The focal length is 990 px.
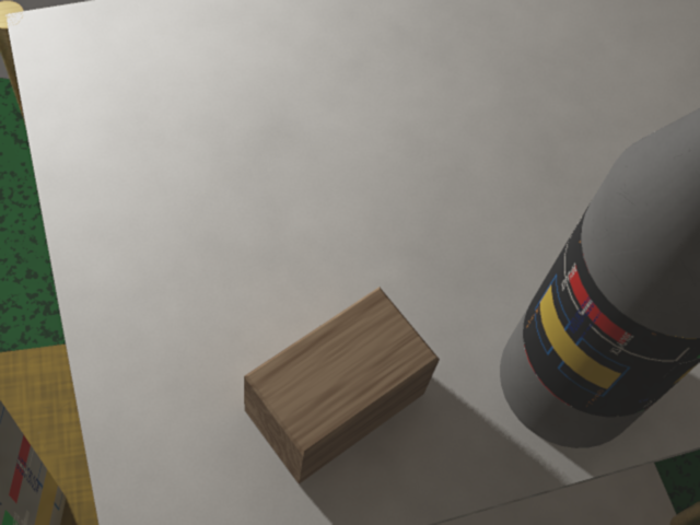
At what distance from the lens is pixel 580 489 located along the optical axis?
701 millimetres

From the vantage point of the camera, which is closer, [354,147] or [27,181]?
[354,147]

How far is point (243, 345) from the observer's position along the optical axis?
1.337 feet

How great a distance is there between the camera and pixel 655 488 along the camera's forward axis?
70.6 centimetres

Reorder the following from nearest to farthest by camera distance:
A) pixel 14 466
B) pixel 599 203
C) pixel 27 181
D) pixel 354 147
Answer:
pixel 599 203 < pixel 354 147 < pixel 14 466 < pixel 27 181

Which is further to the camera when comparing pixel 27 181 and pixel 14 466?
pixel 27 181

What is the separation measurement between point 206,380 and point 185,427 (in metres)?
0.021

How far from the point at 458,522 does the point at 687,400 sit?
0.990 feet

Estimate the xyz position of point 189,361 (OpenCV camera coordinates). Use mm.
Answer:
(-65, 40, 402)

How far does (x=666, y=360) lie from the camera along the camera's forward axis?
1.031ft

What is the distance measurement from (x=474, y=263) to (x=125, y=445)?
0.166m

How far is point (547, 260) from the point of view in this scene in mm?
439

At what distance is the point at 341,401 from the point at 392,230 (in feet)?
0.349

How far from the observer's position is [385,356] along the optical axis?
367 mm

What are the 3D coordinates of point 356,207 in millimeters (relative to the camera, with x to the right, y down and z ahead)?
(3, -25, 442)

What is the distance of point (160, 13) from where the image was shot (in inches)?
18.99

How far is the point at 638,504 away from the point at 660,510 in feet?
0.052

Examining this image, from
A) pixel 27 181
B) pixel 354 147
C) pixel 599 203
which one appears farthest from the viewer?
pixel 27 181

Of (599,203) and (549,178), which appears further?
(549,178)

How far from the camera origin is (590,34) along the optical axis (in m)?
0.501

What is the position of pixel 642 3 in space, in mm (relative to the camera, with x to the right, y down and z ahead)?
(152, -134, 513)

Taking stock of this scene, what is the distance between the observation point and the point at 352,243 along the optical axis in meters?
0.434

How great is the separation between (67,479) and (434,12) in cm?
40.3
